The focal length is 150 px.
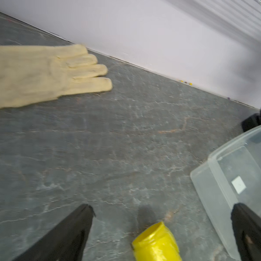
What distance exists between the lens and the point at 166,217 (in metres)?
0.267

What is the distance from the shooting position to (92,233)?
0.237 m

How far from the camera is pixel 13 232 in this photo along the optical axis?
224mm

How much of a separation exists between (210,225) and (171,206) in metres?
0.094

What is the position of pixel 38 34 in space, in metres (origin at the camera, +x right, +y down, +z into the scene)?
(-0.207, -0.211, 0.389)

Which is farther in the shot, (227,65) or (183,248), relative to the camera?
(227,65)

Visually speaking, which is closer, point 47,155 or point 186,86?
point 47,155

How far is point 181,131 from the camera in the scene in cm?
37.1

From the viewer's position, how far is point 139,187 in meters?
0.282

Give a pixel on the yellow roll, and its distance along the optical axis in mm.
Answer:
[156,243], 205 mm

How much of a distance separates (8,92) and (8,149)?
0.098 meters

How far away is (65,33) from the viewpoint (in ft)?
1.317

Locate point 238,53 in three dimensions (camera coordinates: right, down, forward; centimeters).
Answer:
(33.3, -22.4, 39.3)

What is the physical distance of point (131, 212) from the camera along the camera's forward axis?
0.853 ft

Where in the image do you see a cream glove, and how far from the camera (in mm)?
(17,76), 314 mm

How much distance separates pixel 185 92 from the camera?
0.447 m

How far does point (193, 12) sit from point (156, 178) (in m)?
0.380

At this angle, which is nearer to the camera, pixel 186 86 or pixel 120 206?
pixel 120 206

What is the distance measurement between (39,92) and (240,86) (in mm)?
602
